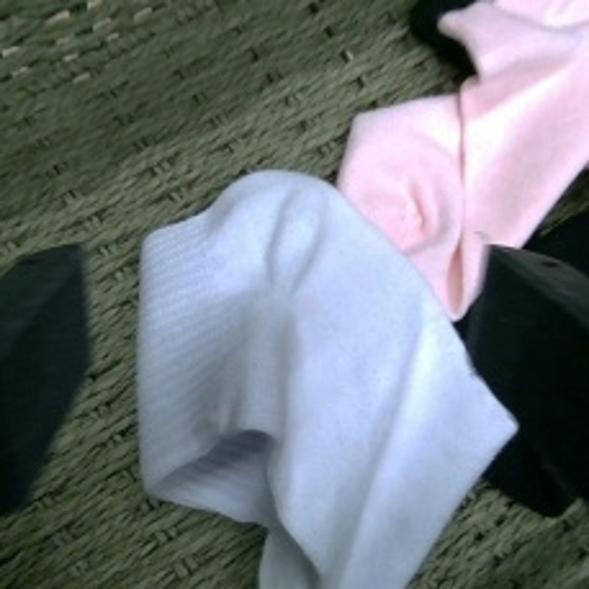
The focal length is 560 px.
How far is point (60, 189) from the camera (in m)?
0.18
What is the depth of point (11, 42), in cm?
16.4
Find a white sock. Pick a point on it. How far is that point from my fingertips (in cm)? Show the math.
Where the fingertips would meet: at (296, 290), depth ≈ 11.2 cm
White sock: at (327, 428), depth ≈ 13.4 cm
Forward = object depth - fingertip depth = 13.4 - 11.2 = 2.2 cm
Right of the fingertips ≈ 1.0 cm
Down from the fingertips ≈ 3.4 cm
Straight-line distance = sqrt(forward^2 + right^2 + down^2) = sqrt(2.2^2 + 1.0^2 + 3.4^2) = 4.2 cm
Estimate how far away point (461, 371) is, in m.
0.16
